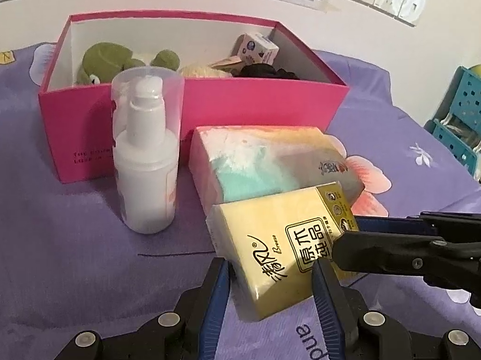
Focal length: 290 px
Q: What sign is the pink box seen at <77, 113>'s horizontal offset from centre if rightward counts as positive, positive or negative?
A: negative
Q: In a y-up frame laid over the photo, is the y component of the offset vector from the yellow tissue pack toward the green plush toy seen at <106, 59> positive or negative?
A: positive
Q: If the yellow tissue pack were knocked directly away from the green plush toy, would it slide toward the left or right edge of the picture?
A: right
Q: When the wrist drifts right in the image from above the green plush toy, is it going toward or away from the yellow tissue pack?
A: toward
Q: With equal real widths, which would appear narrower in the image: the yellow tissue pack or the green plush toy?
A: the green plush toy
Q: After a quarter turn clockwise of the image, which of the green plush toy or the yellow tissue pack lies closer to the left edge?
A: the yellow tissue pack
